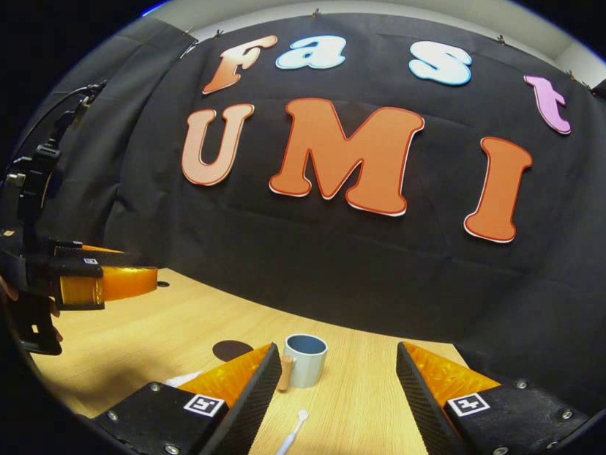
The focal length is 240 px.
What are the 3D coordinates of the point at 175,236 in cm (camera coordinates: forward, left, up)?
(80.6, 49.3, -2.8)

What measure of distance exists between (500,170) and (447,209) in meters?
0.192

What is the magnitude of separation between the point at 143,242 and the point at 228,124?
1.826ft

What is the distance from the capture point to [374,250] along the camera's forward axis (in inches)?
22.45

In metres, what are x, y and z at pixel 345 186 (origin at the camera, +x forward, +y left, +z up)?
(0.564, -0.102, 0.116)

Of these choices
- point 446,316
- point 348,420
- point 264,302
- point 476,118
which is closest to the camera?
point 348,420

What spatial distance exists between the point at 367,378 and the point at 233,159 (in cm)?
72.0

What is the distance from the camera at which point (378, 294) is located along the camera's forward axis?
1.929 ft

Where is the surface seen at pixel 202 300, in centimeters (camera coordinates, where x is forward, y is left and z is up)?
(66.2, 32.6, -24.9)

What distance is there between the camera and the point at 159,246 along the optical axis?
80.5cm

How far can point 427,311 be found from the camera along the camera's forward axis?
54.8 cm

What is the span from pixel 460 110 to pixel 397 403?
749 mm

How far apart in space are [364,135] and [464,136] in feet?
0.828

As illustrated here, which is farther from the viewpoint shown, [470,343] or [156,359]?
[470,343]

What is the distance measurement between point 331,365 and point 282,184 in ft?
1.683

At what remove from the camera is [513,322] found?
405 millimetres

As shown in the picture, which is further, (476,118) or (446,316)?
(446,316)

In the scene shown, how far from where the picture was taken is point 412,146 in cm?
48.8

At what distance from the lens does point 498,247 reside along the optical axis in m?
0.442

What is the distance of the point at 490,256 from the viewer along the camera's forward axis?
456mm

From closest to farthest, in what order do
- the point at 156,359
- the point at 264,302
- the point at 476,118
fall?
the point at 156,359 → the point at 476,118 → the point at 264,302

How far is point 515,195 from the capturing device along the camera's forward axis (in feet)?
1.313

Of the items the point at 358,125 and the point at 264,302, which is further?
the point at 264,302
